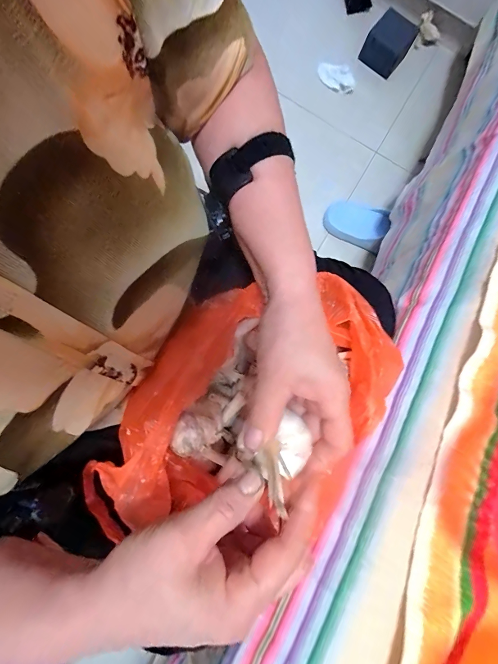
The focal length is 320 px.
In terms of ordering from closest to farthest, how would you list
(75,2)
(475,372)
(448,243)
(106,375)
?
1. (75,2)
2. (106,375)
3. (475,372)
4. (448,243)

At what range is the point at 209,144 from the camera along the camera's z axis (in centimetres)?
27.8

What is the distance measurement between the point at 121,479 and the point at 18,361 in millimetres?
126

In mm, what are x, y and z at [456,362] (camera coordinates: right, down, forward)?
(213, 32, 329)

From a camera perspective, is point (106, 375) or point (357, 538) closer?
point (106, 375)

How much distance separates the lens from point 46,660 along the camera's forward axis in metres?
0.17

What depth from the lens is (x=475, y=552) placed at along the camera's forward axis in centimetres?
27.5

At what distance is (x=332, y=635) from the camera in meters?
0.27

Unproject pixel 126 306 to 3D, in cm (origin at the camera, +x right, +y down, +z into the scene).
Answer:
(-8.8, -1.8, 23.2)

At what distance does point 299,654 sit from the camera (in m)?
0.27

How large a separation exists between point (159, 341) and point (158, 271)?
70mm

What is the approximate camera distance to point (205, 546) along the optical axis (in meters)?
0.17

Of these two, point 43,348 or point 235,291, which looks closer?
point 43,348

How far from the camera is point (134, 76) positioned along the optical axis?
0.613ft

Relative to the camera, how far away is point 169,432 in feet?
0.86

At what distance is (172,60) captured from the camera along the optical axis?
20.4cm

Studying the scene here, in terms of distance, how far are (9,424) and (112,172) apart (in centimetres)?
16.1

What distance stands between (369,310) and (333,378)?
0.385 feet

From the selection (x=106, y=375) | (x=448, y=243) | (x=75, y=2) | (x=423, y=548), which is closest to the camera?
(x=75, y=2)

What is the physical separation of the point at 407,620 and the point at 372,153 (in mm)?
953

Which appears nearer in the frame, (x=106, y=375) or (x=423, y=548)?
(x=106, y=375)

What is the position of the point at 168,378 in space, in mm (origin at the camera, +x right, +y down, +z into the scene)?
(-71, 41, 283)

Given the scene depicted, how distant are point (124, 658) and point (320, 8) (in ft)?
5.27
